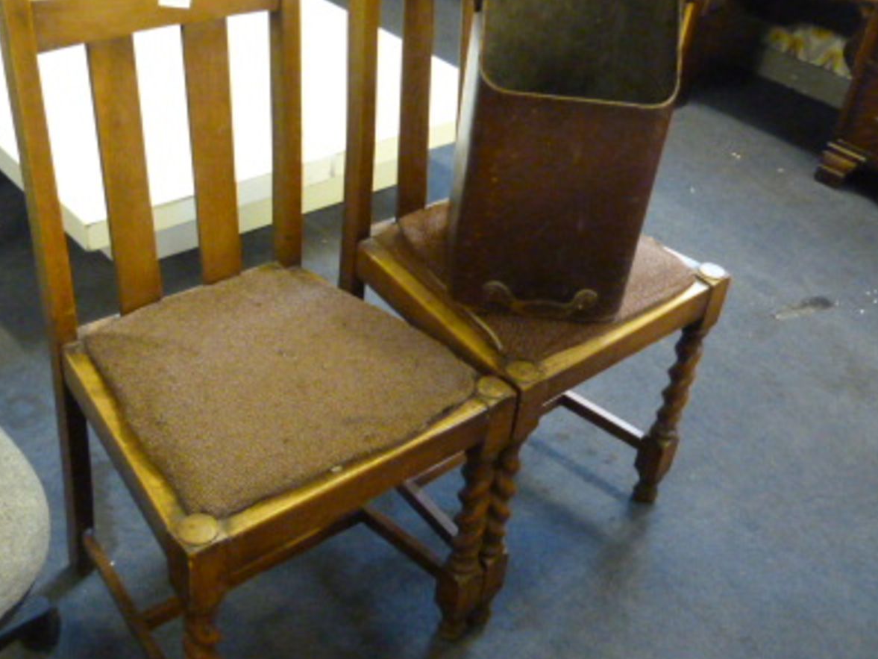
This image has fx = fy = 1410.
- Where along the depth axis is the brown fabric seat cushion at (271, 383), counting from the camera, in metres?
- ~1.839 m.
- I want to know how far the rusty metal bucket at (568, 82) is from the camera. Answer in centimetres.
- ~206.4 cm.
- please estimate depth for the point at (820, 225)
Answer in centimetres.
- ~331.5 cm.
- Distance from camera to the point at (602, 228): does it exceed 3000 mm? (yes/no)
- No.
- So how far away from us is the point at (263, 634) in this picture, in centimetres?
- ~214.6 cm.
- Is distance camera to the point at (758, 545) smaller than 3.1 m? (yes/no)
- Yes.
